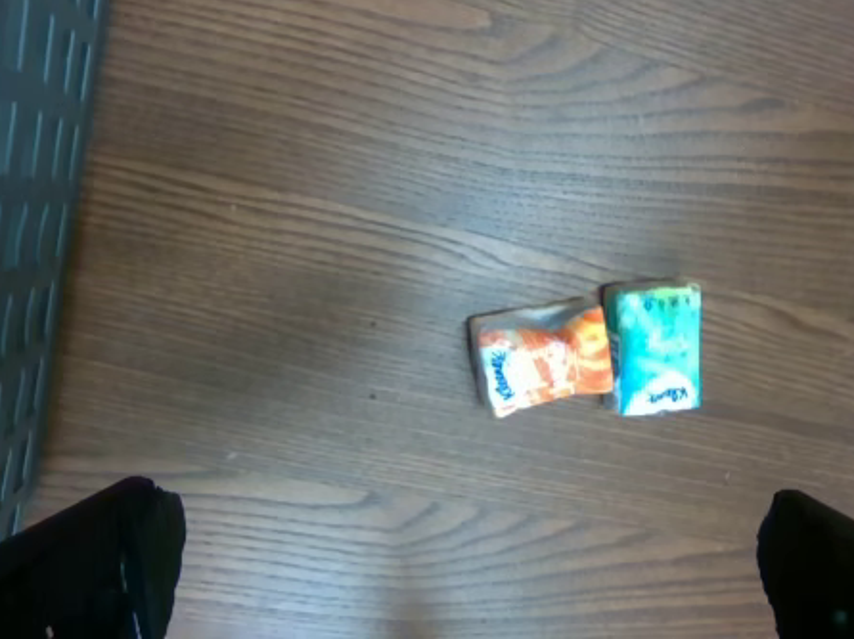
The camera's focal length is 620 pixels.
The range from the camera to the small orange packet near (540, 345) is 341 millimeters.
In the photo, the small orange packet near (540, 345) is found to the right of the gripper.
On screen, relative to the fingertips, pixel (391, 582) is lower.
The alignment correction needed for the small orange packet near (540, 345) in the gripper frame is 42 millimeters right and 102 millimeters down.
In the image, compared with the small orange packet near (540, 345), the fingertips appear lower.
